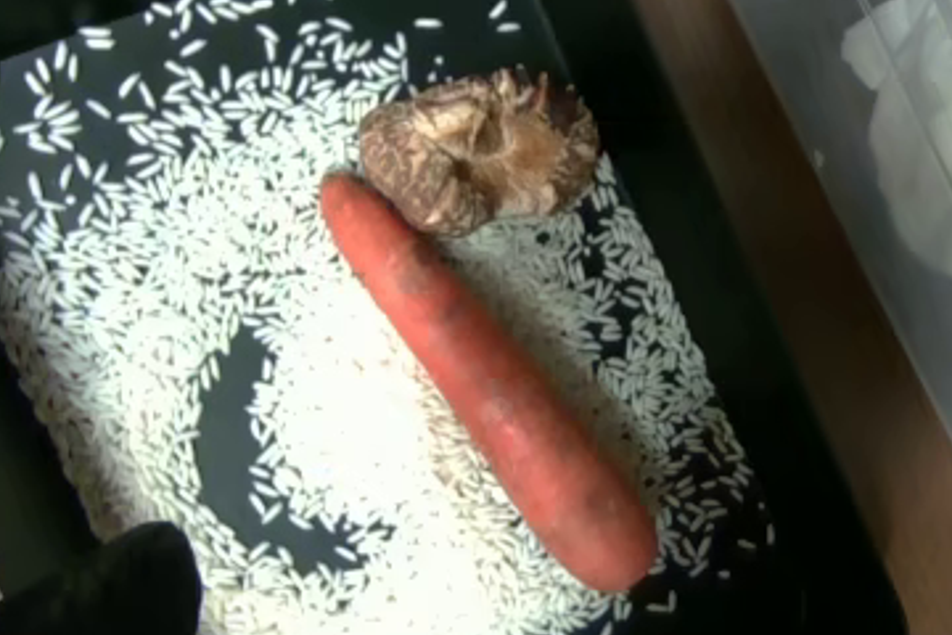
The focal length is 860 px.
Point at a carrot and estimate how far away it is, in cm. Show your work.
Position in the image: (577, 501)
Opposite edges: (326, 181), (635, 577)
Span in the image = sqrt((635 - 326)^2 + (577 - 181)^2) = 502 px
Real span: about 13.4 cm
Depth = focal length * real span / span in the image = 860 * 13.4 / 502 = 23.0 cm
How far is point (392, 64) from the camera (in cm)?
24.2
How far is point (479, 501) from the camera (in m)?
0.245
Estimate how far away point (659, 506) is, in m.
0.261
